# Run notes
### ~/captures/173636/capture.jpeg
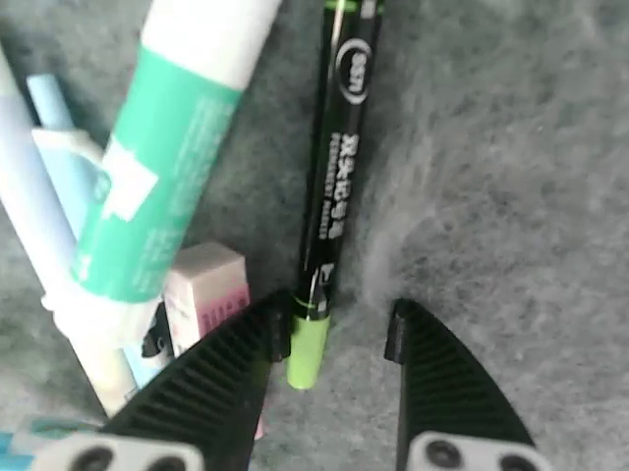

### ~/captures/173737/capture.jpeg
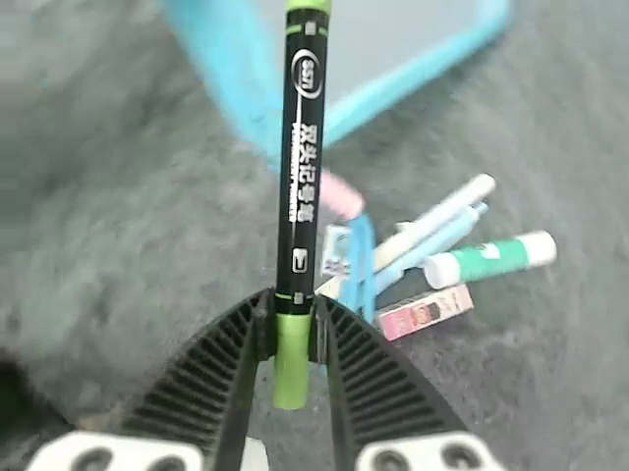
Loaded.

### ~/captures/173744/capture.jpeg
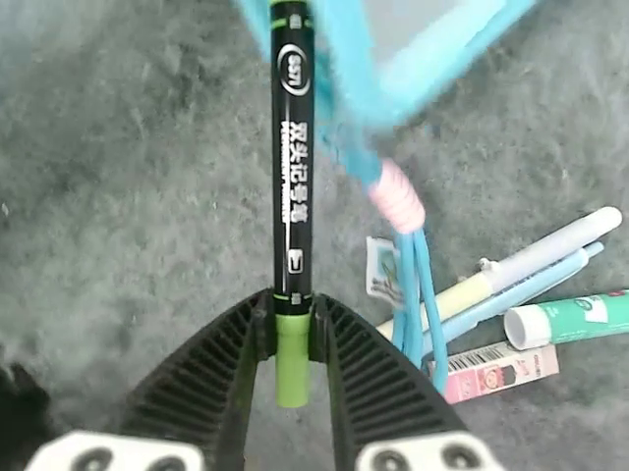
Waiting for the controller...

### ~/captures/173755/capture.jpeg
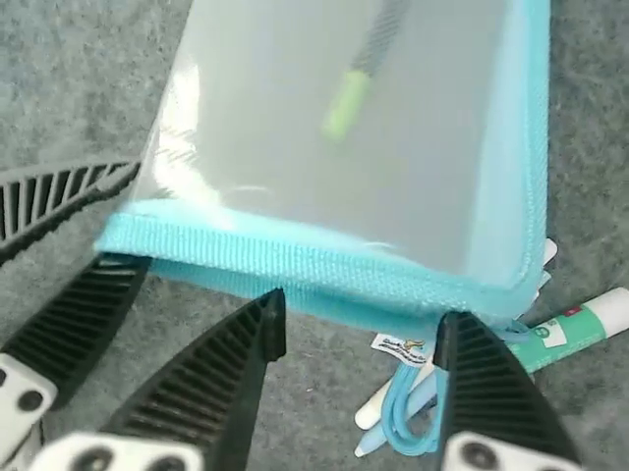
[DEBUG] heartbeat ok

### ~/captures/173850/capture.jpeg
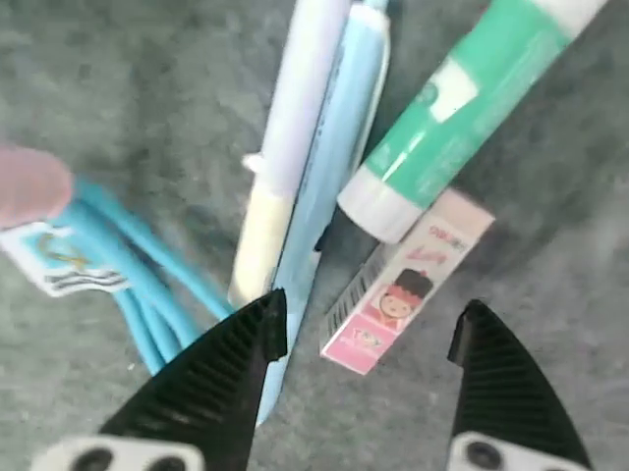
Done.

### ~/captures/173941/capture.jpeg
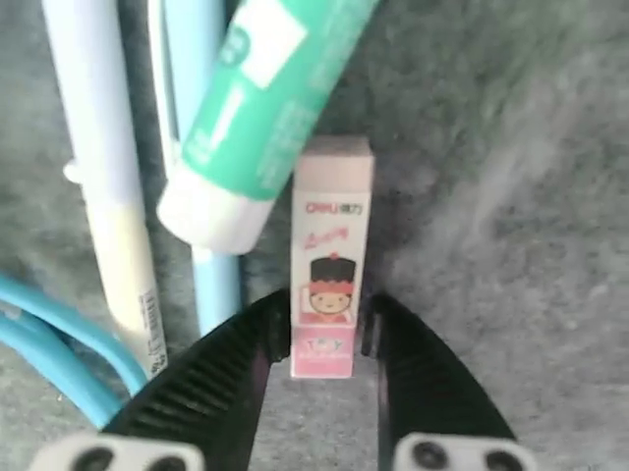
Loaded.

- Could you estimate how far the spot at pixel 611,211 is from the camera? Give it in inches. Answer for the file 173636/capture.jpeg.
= 4.2
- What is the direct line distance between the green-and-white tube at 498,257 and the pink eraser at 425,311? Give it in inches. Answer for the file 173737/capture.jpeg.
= 2.1
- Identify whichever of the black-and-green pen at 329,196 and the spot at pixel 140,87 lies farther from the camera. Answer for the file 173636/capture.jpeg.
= black-and-green pen at 329,196
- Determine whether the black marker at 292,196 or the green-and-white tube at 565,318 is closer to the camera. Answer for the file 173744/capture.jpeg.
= black marker
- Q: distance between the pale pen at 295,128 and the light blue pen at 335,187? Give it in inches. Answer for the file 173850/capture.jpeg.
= 0.7
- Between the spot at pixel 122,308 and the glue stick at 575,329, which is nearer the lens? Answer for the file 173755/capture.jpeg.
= spot at pixel 122,308
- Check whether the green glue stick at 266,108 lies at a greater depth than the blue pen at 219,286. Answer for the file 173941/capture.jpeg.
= No
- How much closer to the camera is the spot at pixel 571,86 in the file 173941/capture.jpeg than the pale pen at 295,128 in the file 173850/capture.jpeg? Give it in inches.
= 0.8
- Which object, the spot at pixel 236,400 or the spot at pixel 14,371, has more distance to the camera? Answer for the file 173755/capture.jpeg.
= spot at pixel 14,371
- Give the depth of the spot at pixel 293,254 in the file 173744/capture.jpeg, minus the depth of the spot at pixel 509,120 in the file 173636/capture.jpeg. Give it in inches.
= 0.9
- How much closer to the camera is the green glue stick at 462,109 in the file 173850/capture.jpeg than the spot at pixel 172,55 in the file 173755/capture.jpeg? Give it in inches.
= 5.1
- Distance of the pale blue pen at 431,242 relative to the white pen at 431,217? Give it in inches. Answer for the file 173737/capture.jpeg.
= 0.6
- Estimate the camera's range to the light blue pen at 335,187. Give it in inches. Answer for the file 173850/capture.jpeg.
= 4.7
